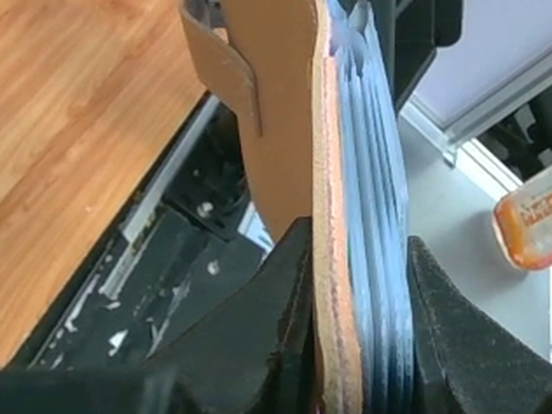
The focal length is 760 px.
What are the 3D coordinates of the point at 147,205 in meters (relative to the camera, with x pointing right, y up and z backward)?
(-0.101, 0.003, -0.625)

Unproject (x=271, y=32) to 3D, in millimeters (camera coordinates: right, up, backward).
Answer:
(-1, 41, -176)

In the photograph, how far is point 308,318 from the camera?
99 mm

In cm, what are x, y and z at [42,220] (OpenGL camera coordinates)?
(-16.3, -0.8, -56.2)

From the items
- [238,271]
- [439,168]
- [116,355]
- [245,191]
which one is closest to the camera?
[116,355]

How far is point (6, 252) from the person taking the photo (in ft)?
1.749

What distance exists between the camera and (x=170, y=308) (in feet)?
1.940

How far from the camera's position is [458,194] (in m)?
0.929

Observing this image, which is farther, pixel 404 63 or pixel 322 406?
pixel 404 63

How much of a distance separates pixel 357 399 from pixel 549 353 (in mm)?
855

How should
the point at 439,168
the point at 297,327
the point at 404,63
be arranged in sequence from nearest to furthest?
the point at 297,327, the point at 404,63, the point at 439,168

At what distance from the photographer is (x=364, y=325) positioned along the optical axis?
106 millimetres

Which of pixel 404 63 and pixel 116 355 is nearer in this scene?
pixel 404 63

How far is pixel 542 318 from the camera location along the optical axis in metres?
0.914

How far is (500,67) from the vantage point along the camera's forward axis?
2.948ft

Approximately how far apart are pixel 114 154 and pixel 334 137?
0.521m

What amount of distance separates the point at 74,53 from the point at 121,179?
120 mm

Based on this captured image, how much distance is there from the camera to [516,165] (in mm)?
2499

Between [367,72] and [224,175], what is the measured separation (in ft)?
1.774

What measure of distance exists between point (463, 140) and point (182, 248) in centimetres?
48.9

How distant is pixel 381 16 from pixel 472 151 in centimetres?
86.8

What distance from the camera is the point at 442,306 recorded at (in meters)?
0.095
